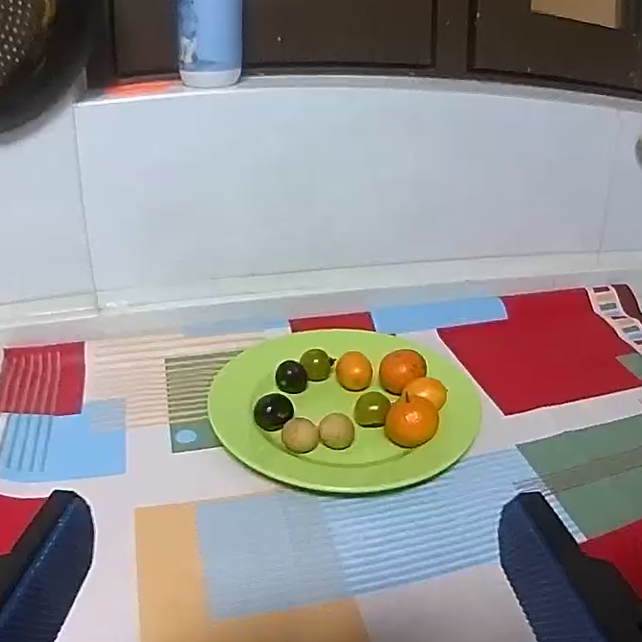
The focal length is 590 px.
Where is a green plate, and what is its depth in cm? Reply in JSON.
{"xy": [359, 471], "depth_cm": 40.5}
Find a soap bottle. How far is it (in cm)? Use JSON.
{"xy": [209, 7], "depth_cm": 45.2}
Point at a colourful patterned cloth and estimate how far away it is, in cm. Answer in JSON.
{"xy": [283, 609], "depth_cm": 31.7}
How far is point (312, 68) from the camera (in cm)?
55.9
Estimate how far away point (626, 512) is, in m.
0.371
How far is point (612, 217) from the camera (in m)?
0.644
